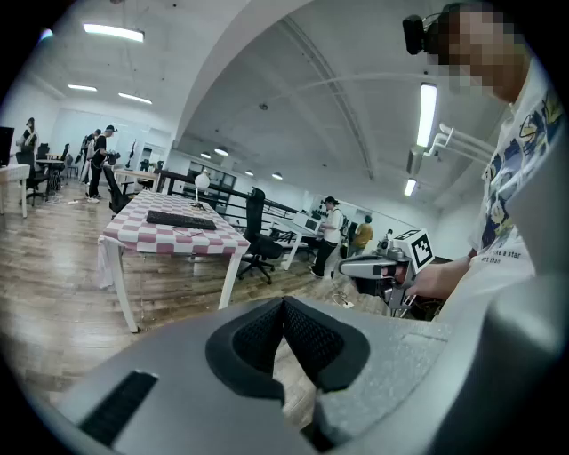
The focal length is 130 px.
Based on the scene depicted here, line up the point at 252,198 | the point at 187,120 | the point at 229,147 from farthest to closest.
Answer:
the point at 229,147
the point at 187,120
the point at 252,198

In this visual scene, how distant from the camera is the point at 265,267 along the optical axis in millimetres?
2252

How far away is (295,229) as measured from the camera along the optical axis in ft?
7.65

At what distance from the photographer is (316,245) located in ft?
12.60

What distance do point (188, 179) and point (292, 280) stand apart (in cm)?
218.7

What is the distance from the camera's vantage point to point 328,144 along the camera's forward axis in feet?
12.98

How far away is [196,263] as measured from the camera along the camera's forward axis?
164.1 centimetres

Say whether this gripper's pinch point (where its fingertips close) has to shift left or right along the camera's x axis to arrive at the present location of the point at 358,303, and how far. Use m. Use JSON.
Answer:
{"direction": "right", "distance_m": 1.347}

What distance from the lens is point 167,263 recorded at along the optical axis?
4.404ft

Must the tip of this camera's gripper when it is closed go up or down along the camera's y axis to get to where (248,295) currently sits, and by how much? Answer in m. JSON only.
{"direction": "down", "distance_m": 0.761}

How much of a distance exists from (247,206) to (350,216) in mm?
5426

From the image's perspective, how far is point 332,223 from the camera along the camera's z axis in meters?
2.21

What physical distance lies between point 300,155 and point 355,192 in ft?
9.25

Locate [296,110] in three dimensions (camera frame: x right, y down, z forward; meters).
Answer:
(0.322, -3.050, 2.857)

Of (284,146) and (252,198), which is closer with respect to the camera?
(252,198)

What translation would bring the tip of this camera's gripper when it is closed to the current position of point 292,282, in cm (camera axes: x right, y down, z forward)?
(12.1, 84.9, 200.6)

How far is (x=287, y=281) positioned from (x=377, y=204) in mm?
4982

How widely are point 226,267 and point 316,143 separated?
4585 mm

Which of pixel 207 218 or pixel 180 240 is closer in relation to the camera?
pixel 180 240

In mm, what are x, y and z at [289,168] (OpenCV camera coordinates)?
(266, -3015, 6539)

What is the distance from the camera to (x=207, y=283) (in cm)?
138.8

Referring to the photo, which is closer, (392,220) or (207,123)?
(207,123)

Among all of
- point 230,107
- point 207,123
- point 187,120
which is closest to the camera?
point 187,120

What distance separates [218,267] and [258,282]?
0.62 metres

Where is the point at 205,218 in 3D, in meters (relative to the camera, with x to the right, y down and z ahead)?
(-0.661, -0.078, 1.044)

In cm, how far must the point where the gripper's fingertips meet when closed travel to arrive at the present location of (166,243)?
74.0

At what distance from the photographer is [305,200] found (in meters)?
6.42
